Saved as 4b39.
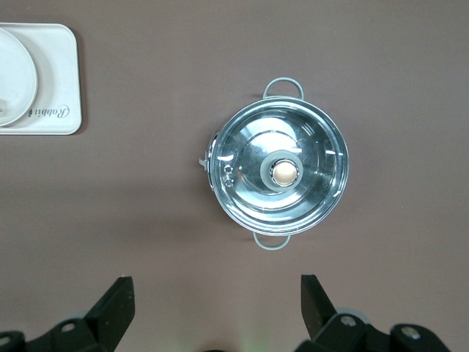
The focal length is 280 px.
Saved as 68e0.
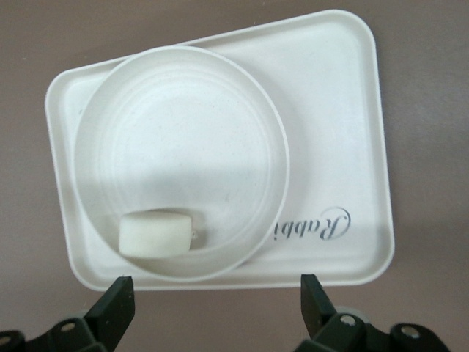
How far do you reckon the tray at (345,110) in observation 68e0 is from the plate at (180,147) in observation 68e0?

14.7 centimetres

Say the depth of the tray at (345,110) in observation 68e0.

23.1 centimetres

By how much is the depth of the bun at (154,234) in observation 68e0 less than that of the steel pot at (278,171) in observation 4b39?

18.8 centimetres

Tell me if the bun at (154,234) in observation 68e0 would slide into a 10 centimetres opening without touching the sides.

yes

